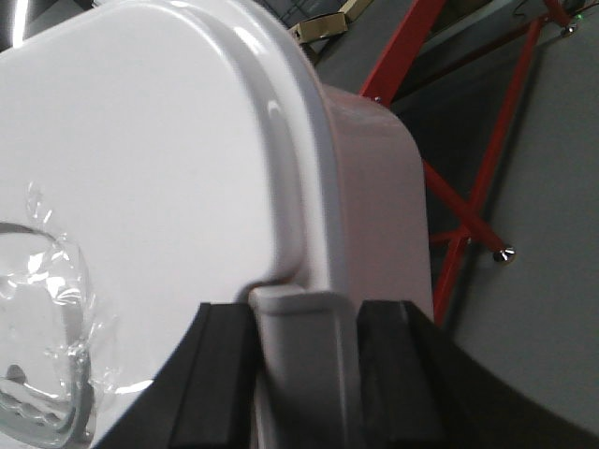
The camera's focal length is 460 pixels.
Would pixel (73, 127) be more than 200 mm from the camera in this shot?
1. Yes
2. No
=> 2
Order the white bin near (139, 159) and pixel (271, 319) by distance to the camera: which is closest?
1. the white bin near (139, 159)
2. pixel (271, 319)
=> 2
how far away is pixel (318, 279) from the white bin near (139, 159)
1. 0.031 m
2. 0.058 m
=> 2
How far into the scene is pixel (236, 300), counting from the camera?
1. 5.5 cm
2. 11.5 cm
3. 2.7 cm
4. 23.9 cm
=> 2
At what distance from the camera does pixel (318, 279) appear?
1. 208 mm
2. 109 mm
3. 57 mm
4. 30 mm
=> 2
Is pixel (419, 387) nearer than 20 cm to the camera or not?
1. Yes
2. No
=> 1
